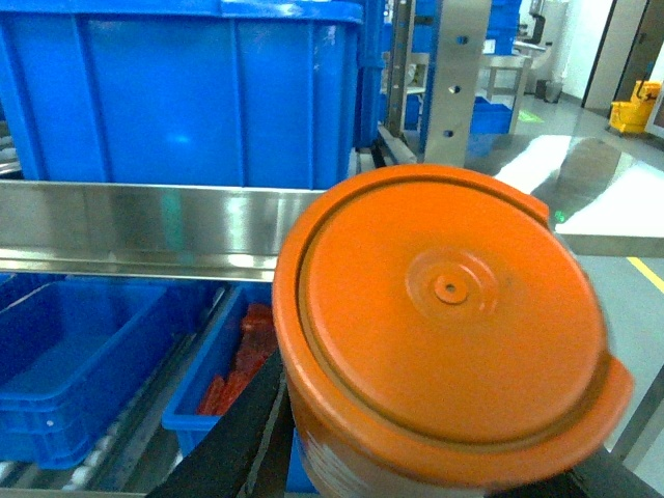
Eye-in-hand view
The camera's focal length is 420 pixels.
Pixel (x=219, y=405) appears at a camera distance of 29.5 in.
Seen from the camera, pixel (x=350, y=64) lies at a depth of 14.6 in.
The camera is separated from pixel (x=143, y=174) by 15.6 in.
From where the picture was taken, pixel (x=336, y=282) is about 2.4 in away.
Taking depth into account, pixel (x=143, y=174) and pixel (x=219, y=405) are 19.4 in apart.
